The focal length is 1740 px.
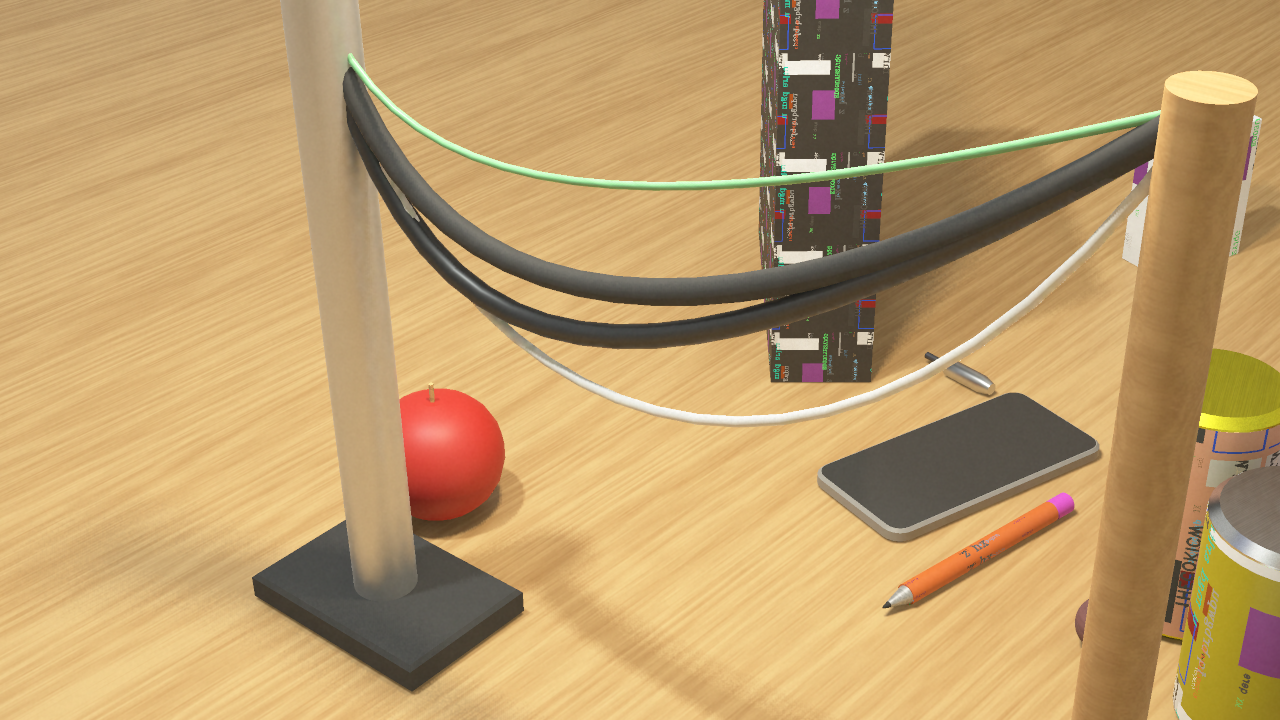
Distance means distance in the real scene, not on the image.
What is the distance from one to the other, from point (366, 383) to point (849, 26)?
319mm

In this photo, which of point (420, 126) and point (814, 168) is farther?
point (814, 168)

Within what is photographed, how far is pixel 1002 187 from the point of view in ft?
3.99

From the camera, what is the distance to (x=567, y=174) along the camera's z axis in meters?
1.25

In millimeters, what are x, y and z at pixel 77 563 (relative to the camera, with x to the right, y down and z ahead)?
(-278, 101, 861)

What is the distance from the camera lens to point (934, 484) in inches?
35.17

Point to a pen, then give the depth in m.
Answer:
[981,551], 0.842 m

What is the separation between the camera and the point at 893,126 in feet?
4.30

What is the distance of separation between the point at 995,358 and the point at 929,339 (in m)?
0.04

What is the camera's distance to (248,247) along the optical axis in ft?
3.79

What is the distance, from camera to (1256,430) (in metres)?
0.73

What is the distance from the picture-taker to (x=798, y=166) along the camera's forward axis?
92.7cm

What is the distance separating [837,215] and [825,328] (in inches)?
2.77

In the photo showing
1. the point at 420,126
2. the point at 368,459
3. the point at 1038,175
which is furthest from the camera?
the point at 1038,175

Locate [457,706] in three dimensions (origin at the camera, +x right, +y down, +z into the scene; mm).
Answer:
(-80, 153, 768)

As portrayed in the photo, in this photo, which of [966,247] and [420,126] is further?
[420,126]

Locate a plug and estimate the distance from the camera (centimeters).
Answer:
(967, 376), 98.3 centimeters

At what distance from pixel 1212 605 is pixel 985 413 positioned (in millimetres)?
259

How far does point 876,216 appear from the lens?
0.94 m
